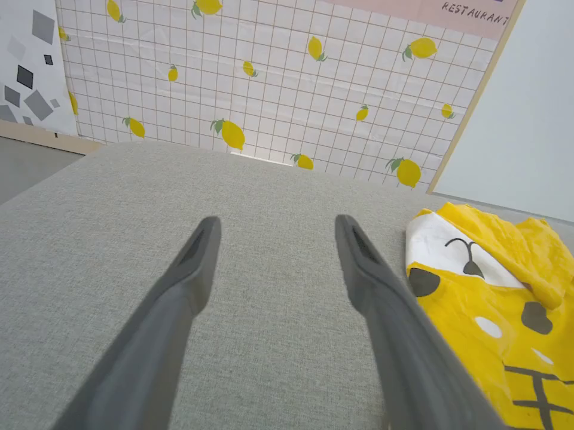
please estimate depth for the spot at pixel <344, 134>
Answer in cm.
91.4 centimeters

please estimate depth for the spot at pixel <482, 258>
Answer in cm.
28.6 centimeters

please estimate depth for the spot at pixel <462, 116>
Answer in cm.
85.4 centimeters

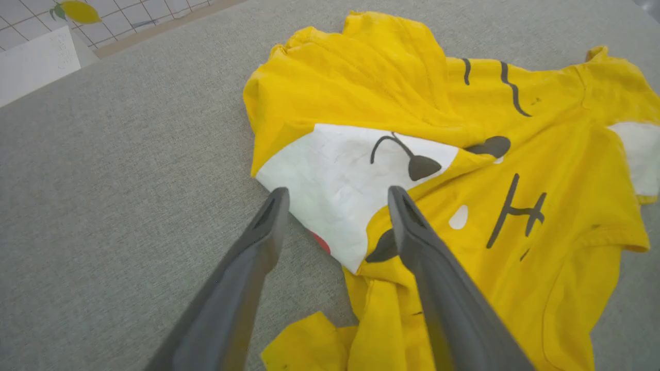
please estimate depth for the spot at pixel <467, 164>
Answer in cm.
15.8 centimeters

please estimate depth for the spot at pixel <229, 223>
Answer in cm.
15.4 centimeters

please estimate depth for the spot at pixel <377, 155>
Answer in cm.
14.4 centimeters

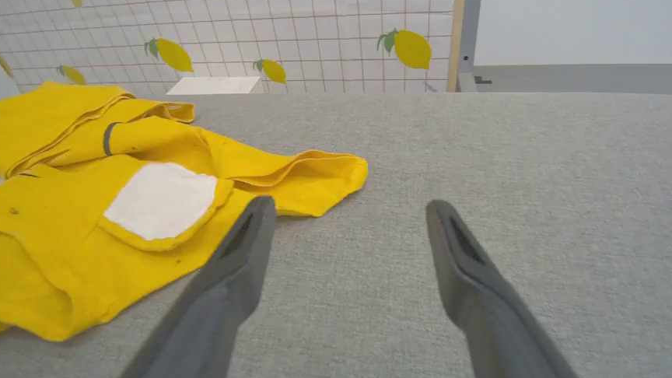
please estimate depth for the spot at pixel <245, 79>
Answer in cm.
93.3 centimeters

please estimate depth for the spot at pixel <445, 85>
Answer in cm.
86.5 centimeters

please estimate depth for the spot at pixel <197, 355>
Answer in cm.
6.5 centimeters

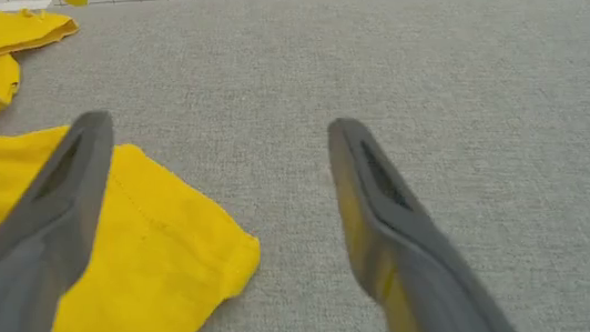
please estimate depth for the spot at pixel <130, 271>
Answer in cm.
19.9 centimeters

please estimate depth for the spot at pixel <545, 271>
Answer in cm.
20.9 centimeters

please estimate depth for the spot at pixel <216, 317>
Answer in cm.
19.2 centimeters

